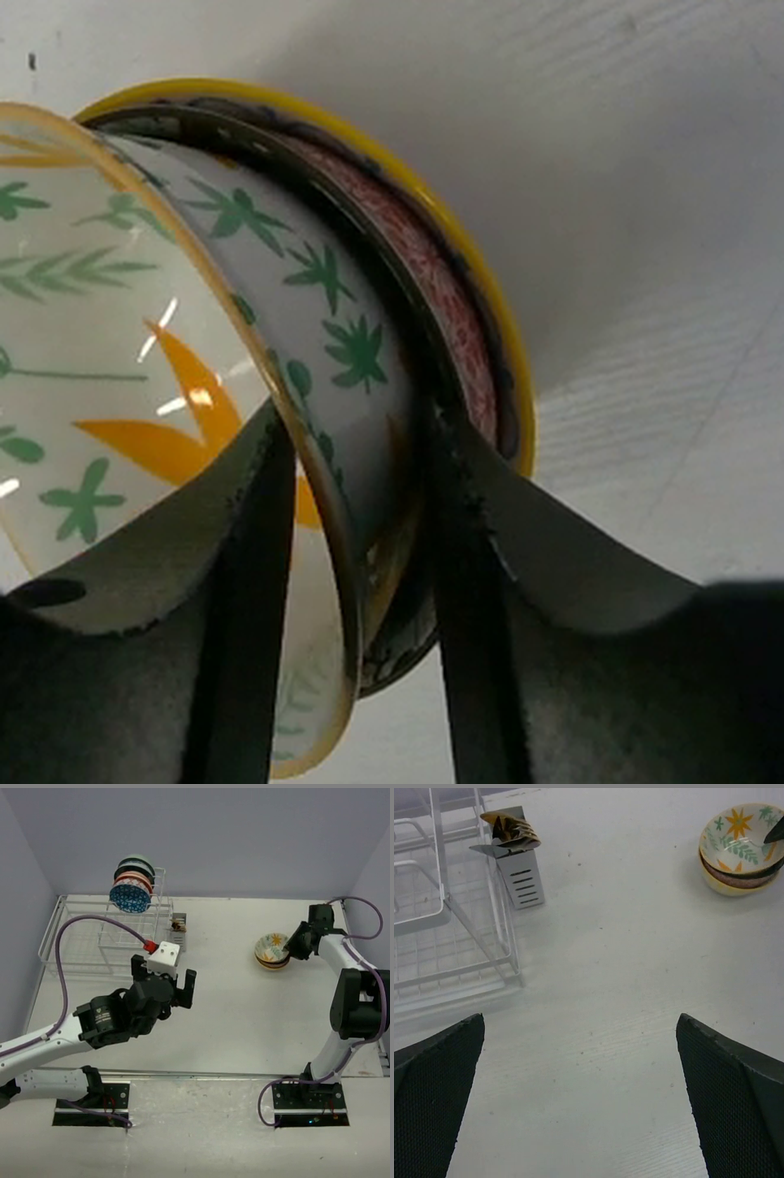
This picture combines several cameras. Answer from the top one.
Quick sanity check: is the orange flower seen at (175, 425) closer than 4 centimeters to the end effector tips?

No.

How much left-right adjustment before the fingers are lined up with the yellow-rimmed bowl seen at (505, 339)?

Right: 2.5 centimeters.

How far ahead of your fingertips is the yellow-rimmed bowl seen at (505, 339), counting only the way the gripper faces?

About 1.4 centimeters.

